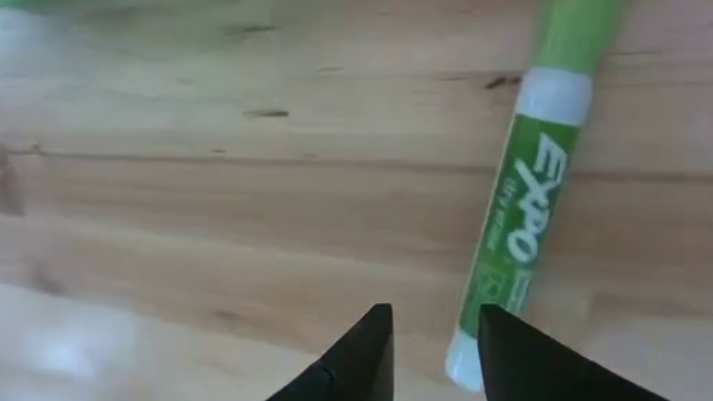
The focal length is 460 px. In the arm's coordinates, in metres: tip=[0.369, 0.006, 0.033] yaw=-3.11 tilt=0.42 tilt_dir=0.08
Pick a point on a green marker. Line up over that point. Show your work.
Green marker: at (520, 226)
Spot straight below the gripper: (471, 263)
Gap right in the picture: about 0.015 m
Gap up in the picture: about 0.019 m
Picture right, in the arm's axes = (cos(yaw), sin(yaw)) = (cos(-3.11), sin(-3.11)) = (-1.000, -0.032)
Picture up, in the arm's axes = (-sin(yaw), cos(yaw)) = (0.032, -1.000)
Move = gap right * picture right + gap up * picture up = 0.015 * (-1.000, -0.032) + 0.019 * (0.032, -1.000) = (-0.014, -0.019) m
Goal = tip + move = (0.369, 0.006) + (-0.014, -0.019) = (0.355, -0.013) m
Distance to move = sqrt((-0.014)^2 + (-0.019)^2) = 0.024 m
Lined up to begin with (within 0.02 m)? 0.024 >= 0.02, so no
